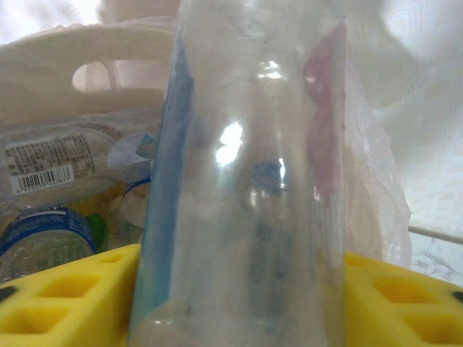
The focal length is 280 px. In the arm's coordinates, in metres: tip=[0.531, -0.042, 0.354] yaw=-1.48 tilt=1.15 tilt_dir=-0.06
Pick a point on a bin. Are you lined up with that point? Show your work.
Bin: at (43, 50)
Spot straight below the gripper: (233, 260)
Error right in the picture ≈ -0.112 m
Error up in the picture ≈ 0.130 m
Picture right, in the arm's axes = (cos(yaw), sin(yaw)) = (cos(-1.48), sin(-1.48)) = (0.091, -0.996)
Picture up, in the arm's axes = (-sin(yaw), cos(yaw)) = (0.996, 0.091)
Move = error right × picture right + error up × picture up = -0.112 × (0.091, -0.996) + 0.130 × (0.996, 0.091) = (0.119, 0.123) m
Goal = tip + move = (0.531, -0.042) + (0.119, 0.123) = (0.650, 0.081) m
Length of the move = √(0.119² + 0.123²) = 0.171 m
Lined up (within 0.02 m)? 0.171 ≥ 0.02, so no
